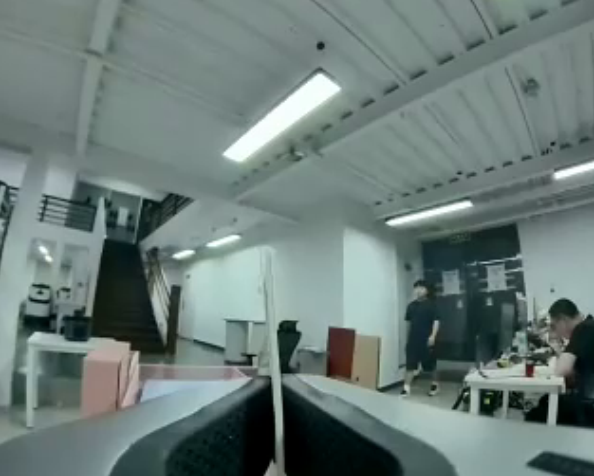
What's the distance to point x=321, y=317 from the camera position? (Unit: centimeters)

393.1 cm

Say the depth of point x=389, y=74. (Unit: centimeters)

198.9 cm

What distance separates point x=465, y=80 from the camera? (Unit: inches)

68.8 in

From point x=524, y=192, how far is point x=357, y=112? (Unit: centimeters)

298.3 cm

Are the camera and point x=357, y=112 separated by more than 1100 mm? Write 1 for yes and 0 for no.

1

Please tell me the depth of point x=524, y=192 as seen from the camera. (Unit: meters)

3.532 m

